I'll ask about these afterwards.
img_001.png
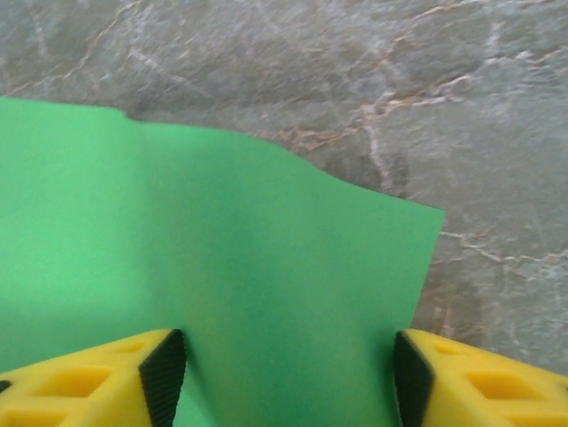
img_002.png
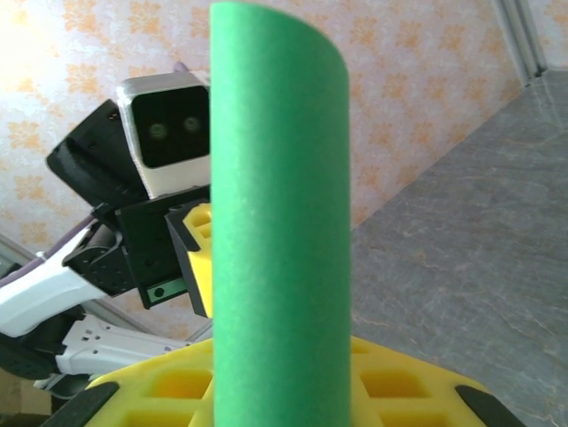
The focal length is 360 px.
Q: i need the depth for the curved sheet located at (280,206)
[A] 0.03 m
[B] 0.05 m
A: [B]
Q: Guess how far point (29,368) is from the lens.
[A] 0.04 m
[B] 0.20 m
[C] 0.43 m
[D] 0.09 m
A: [C]
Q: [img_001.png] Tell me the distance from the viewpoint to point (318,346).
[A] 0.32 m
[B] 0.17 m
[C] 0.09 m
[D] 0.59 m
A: [C]
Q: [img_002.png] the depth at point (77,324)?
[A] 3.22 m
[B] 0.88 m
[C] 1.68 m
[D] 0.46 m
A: [D]
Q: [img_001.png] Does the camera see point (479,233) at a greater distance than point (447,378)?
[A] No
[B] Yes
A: [B]
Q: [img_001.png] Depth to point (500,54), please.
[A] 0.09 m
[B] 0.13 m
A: [A]
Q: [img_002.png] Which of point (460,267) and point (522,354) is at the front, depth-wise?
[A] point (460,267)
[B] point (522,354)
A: [B]
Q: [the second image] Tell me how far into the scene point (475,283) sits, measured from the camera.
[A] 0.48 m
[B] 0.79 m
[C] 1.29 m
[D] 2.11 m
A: [A]
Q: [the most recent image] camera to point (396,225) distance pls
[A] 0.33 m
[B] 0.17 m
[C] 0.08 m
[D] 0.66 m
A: [D]
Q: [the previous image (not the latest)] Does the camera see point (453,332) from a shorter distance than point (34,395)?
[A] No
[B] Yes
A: [A]
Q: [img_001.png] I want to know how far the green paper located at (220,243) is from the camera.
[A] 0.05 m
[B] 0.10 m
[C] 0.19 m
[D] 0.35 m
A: [B]
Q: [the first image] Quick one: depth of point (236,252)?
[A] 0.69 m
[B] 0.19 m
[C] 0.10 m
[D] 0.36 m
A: [C]
